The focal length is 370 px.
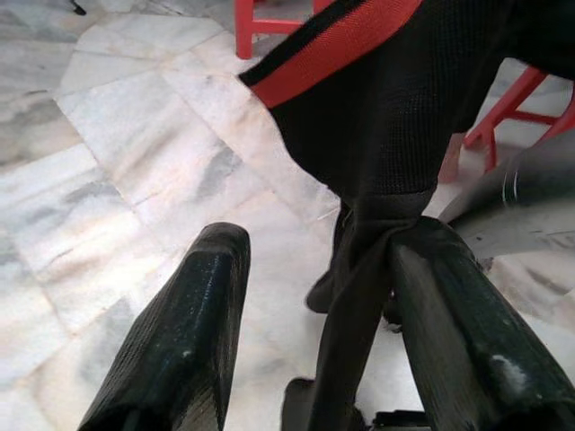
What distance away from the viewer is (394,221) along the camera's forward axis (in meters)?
0.092

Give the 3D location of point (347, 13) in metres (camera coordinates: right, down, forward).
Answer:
(0.013, -0.047, 0.084)

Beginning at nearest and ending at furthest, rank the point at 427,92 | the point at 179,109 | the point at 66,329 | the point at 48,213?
1. the point at 427,92
2. the point at 66,329
3. the point at 48,213
4. the point at 179,109

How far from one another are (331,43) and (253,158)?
3.146ft

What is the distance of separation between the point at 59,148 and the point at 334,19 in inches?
47.51

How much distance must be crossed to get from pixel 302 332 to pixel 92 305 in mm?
493

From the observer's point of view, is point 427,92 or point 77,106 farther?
point 77,106

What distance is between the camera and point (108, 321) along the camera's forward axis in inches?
32.52

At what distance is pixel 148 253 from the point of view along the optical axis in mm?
902

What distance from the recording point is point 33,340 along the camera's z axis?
2.658 feet

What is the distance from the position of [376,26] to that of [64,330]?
3.157 feet

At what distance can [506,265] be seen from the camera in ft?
2.961

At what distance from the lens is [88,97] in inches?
45.64

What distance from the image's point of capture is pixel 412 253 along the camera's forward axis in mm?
79

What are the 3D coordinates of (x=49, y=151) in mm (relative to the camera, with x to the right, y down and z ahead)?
(-709, -186, 1058)

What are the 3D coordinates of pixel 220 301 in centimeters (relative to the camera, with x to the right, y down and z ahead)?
(-1.3, 1.5, 6.4)

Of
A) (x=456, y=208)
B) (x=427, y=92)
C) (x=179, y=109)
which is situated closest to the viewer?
(x=427, y=92)

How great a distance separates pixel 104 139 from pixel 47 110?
9.63 inches

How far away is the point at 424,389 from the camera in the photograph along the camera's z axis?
73mm

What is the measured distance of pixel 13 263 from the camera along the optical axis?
89.8cm

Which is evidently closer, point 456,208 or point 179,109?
point 456,208

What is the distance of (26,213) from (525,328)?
46.17 inches

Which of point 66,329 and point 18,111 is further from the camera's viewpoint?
point 18,111
